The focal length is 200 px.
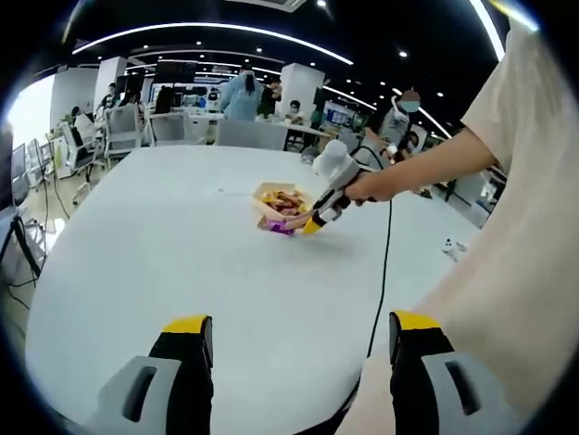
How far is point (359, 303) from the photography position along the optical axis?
319mm

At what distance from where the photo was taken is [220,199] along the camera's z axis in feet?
1.716

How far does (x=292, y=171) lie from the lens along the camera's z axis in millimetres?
874

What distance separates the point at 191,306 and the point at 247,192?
40.7 cm

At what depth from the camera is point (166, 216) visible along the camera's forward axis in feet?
1.327

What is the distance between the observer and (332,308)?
301 mm

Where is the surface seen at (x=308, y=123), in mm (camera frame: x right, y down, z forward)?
(375, -1976, 3804)

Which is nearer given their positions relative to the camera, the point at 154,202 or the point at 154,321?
the point at 154,321

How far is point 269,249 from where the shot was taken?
39.7 centimetres

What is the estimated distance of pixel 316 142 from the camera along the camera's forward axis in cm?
381.4

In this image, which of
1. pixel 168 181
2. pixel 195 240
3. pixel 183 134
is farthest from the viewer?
pixel 183 134

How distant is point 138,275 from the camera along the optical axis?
25.2 cm

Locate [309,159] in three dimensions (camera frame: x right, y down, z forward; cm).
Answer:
(10.9, -31.8, 103.5)

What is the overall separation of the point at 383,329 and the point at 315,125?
4160 mm

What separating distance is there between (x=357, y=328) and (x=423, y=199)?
48.58 inches

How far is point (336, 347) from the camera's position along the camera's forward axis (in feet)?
0.781

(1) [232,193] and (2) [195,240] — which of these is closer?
(2) [195,240]

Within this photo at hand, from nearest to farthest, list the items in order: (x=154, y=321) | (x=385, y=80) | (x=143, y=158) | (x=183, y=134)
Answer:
(x=154, y=321)
(x=143, y=158)
(x=183, y=134)
(x=385, y=80)

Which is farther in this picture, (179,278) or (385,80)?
(385,80)

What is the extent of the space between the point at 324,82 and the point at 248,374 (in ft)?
21.487

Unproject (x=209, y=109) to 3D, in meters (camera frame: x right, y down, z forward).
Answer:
(-2.454, -3.293, 5.014)

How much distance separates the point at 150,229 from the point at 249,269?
24.4cm

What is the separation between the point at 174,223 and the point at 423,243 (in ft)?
2.532
